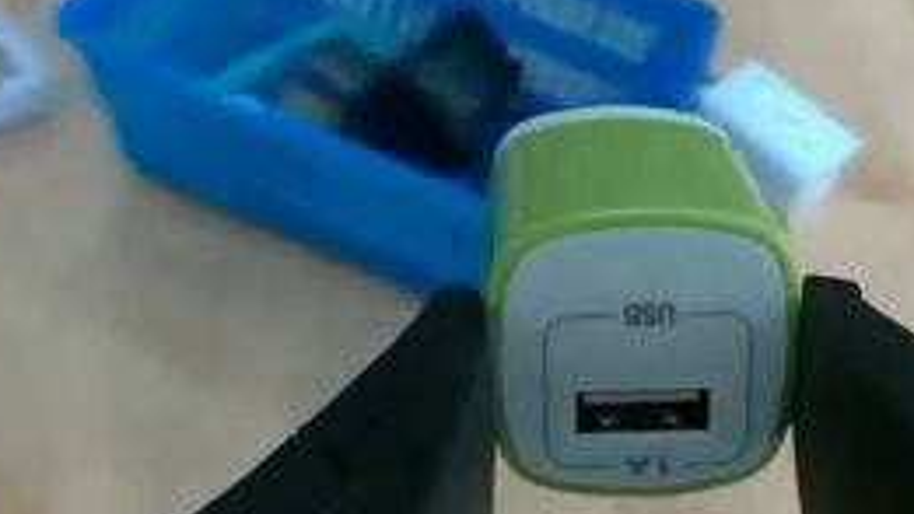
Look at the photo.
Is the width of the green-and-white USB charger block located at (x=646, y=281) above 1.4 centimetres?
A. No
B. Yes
B
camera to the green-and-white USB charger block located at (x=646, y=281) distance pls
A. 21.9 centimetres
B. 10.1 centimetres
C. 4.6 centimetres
B
